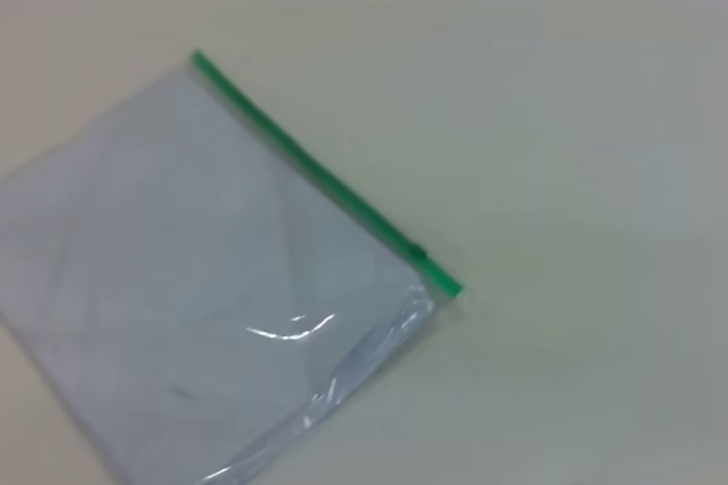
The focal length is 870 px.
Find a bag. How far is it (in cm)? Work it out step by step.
Position in the image: (209, 288)
Edges: (54, 388), (323, 168)
Apparent span = √((323 - 54)² + (388 - 168)²) = 348 px
Actual span ≈ 23.1 cm
Distance = focal length · actual span / apparent span = 870 · 23.1 / 348 = 57.8 cm
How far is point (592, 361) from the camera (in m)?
0.54
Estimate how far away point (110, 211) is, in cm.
62.4
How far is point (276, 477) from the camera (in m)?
0.52
